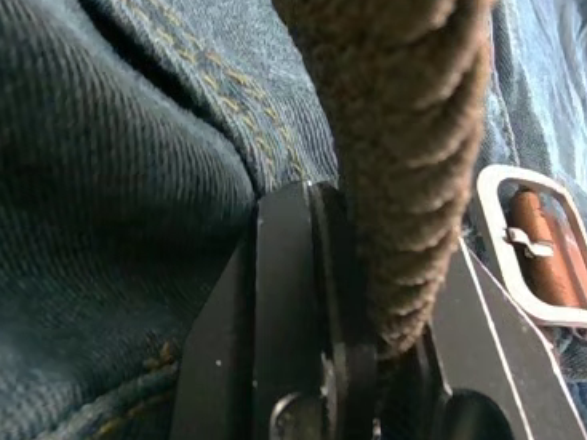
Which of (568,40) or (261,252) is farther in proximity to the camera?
(568,40)

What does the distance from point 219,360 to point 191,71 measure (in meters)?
0.046

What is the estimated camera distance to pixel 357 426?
0.063 metres

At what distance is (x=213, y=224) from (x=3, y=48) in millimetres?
36

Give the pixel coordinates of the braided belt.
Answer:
(402, 24)

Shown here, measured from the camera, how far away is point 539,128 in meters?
0.207

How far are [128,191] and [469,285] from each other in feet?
0.136

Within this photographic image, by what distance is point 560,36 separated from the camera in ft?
1.096

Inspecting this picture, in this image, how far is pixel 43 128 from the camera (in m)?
0.067

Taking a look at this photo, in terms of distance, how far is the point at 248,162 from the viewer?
95 millimetres

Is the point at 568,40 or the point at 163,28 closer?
the point at 163,28

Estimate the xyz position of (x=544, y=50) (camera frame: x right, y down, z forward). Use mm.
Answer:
(121, -82, 299)

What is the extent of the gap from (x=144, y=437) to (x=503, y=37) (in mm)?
183

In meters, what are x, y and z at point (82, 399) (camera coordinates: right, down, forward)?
(-0.023, 0.019, 0.069)

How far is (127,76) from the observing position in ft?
0.253

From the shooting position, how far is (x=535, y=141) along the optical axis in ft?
0.666

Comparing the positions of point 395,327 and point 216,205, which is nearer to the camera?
point 395,327

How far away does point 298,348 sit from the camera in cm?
6.1
